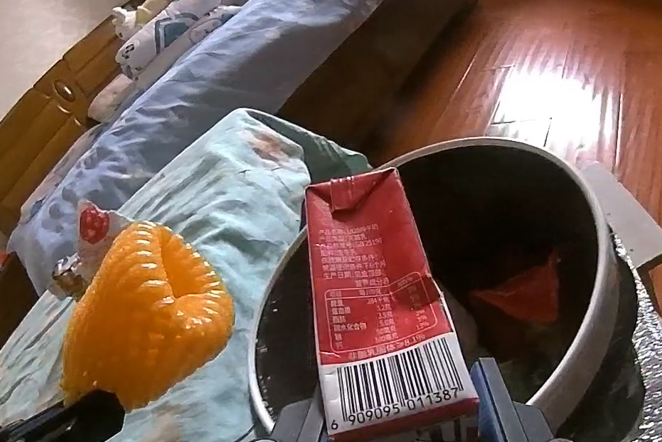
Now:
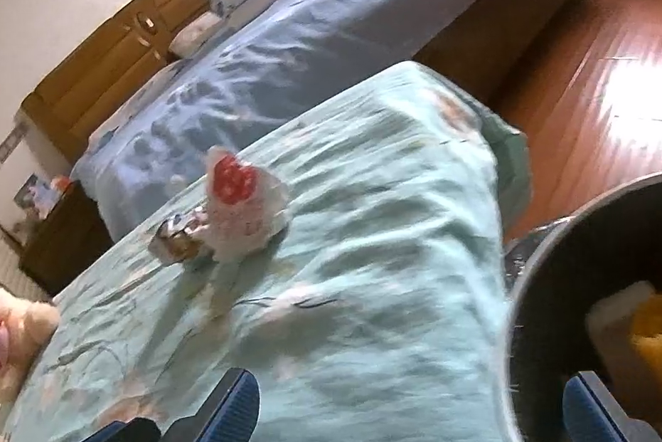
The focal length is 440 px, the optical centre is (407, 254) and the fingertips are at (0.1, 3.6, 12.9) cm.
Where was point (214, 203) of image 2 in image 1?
[82, 243]
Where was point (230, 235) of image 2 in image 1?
[95, 267]
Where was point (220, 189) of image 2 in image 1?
[85, 232]
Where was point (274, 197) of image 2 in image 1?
[122, 233]
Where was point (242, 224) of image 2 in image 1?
[101, 256]
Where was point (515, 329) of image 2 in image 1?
[266, 308]
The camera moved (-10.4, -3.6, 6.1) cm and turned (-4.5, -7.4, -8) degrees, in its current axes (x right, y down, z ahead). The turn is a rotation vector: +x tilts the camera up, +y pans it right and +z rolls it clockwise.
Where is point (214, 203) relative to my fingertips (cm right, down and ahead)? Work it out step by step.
Same point in image 1: (82, 243)
Lens distortion: too large to triangulate
Depth ~ 26.7 cm
Right of the camera ~ -12.6 cm
Down from the camera ~ -3.4 cm
Offset = (right, down, depth) - fingertips = (-12.6, -3.4, 26.7) - (0.1, 3.6, 12.9) = (-12.7, -7.0, 13.8) cm
Between the fingers? no
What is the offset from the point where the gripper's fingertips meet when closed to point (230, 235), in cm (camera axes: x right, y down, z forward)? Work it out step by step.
Same point in image 1: (95, 267)
Lens distortion: too large to triangulate
Depth ~ 27.4 cm
Right of the camera ~ -11.7 cm
Down from the camera ~ -1.2 cm
Offset = (right, down, depth) - fingertips = (-11.7, -1.2, 27.4) - (0.1, 3.6, 12.9) = (-11.8, -4.8, 14.5) cm
Between the fingers? no
